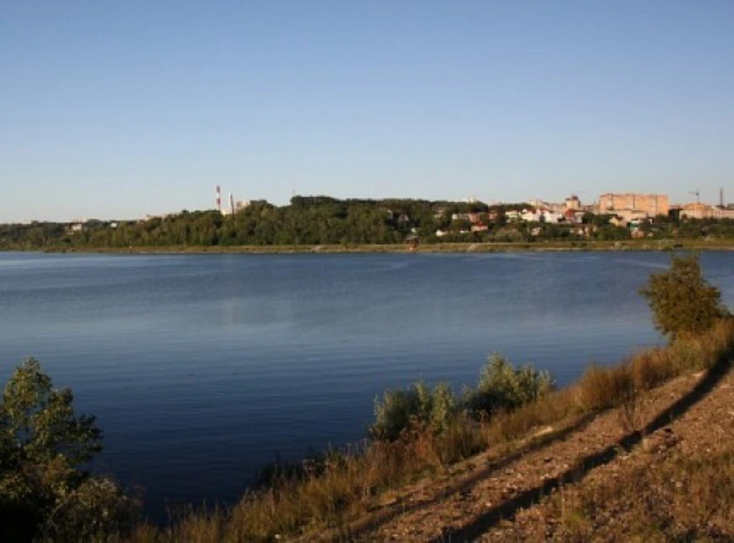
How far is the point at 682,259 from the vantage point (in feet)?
74.9

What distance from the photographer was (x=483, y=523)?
25.5 ft

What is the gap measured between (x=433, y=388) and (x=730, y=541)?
11375mm

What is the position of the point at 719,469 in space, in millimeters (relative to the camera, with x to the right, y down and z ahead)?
(3540, 1990, 8383)

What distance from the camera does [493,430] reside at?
12.4 metres

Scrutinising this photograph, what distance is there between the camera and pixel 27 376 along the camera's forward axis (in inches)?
408

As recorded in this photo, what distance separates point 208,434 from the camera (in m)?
17.2

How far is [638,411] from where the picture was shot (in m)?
12.1

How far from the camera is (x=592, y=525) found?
722 centimetres

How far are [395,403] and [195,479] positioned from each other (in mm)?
3872

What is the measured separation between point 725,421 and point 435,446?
12.5 feet

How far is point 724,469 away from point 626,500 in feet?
4.15

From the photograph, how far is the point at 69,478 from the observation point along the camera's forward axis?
32.5 feet

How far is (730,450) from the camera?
30.1 ft

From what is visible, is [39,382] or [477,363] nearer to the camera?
[39,382]

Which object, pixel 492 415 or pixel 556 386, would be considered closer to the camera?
pixel 492 415

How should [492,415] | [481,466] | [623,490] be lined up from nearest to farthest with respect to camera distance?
[623,490], [481,466], [492,415]

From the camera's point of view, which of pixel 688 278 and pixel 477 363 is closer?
pixel 688 278

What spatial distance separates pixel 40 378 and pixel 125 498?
1.85 m

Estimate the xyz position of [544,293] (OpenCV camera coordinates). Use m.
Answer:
(11.87, 1.46, 56.03)

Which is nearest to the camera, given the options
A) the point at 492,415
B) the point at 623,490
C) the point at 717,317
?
the point at 623,490

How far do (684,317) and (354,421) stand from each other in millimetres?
9170

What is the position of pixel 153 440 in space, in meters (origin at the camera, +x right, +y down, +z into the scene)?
(-4.34, 3.44, 16.98)
